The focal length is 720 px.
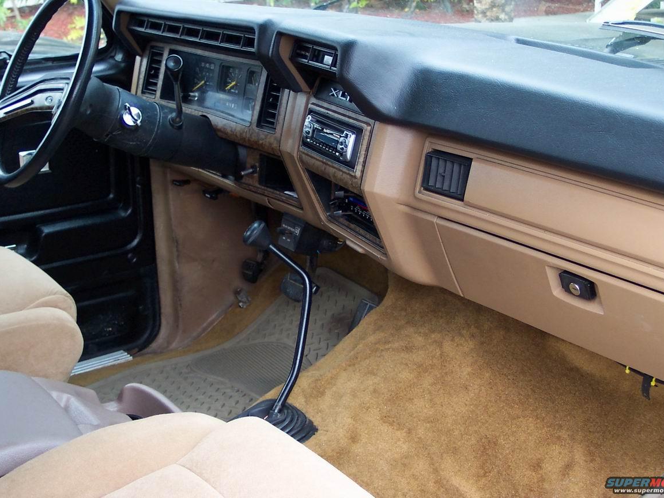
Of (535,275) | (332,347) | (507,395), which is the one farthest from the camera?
(332,347)

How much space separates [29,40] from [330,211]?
0.91 metres

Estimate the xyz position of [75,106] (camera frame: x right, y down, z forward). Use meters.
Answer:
(-0.57, -0.32, 1.60)

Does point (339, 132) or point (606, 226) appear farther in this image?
point (339, 132)

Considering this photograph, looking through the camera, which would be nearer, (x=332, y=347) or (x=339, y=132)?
(x=339, y=132)

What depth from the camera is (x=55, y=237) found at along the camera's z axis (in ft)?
7.68

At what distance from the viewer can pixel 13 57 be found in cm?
186

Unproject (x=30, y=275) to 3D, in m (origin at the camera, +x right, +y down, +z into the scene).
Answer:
(-0.76, 0.07, 1.81)

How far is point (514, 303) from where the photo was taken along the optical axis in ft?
5.46

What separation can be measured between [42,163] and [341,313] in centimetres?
125

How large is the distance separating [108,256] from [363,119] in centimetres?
126

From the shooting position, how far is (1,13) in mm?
2241

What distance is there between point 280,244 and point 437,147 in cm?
93

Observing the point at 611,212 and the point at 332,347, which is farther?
the point at 332,347

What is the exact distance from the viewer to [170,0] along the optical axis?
2.26 m

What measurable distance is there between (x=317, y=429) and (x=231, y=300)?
97 centimetres

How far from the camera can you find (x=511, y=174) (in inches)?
55.0

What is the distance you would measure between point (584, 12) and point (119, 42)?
1.51 meters

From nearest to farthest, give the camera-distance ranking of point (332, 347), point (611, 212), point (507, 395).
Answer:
point (611, 212) < point (507, 395) < point (332, 347)

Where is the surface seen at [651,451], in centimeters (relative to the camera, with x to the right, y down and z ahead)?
(81, 51, 182)

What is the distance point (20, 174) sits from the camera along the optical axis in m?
1.66

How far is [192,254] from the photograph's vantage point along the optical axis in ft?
8.95

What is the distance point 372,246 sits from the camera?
189 cm
